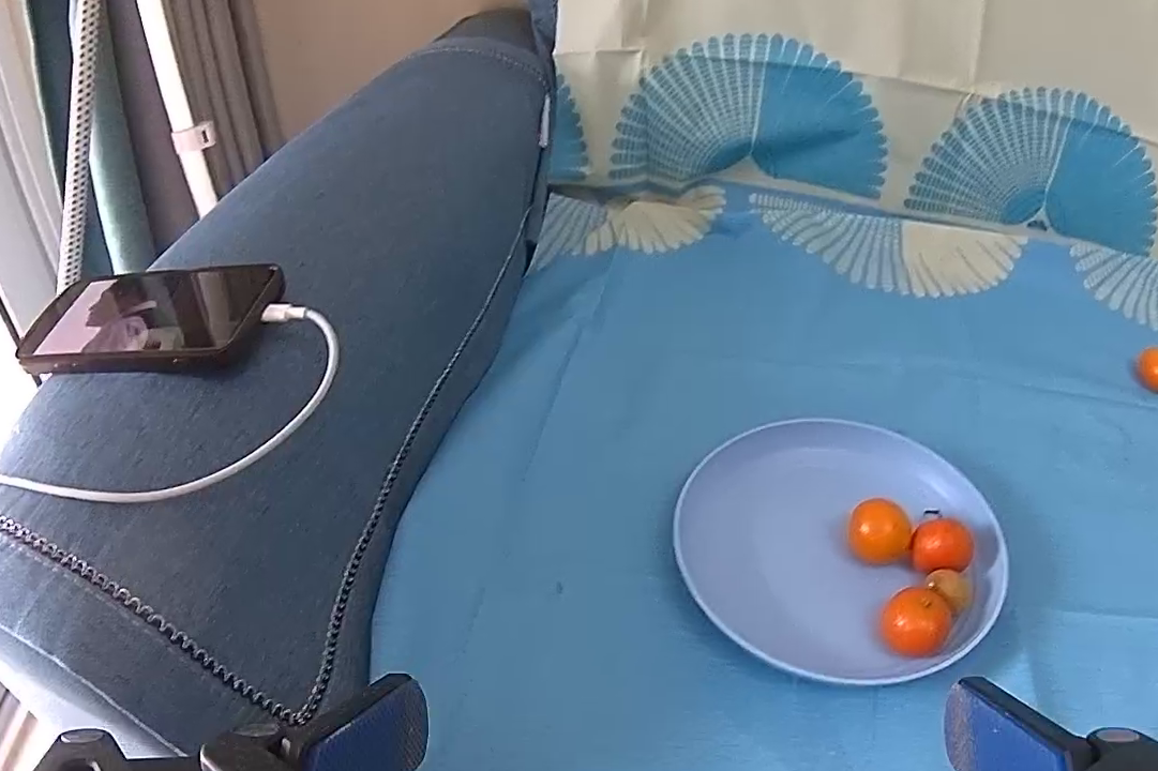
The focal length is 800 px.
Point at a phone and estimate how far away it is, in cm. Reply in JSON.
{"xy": [163, 318], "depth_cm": 33.1}
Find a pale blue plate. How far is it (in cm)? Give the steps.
Position in the image: (757, 522)
Edges: (674, 531), (1007, 573)
Size in the image = √((1007 − 674)² + (573 − 531)²) = 336 px
Actual size ≈ 19.5 cm
Depth = focal length × actual size ÷ size in the image = 800 × 19.5 ÷ 336 = 46.4 cm
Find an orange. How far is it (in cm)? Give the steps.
Position in the image: (876, 531)
Edges: (879, 498), (879, 563)
Size in the image = 563 − 498 = 65 px
Actual size ≈ 3.7 cm
Depth = focal length × actual size ÷ size in the image = 800 × 3.7 ÷ 65 = 45.5 cm
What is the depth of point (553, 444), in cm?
51.3
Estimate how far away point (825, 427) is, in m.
0.510
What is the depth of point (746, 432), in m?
0.497
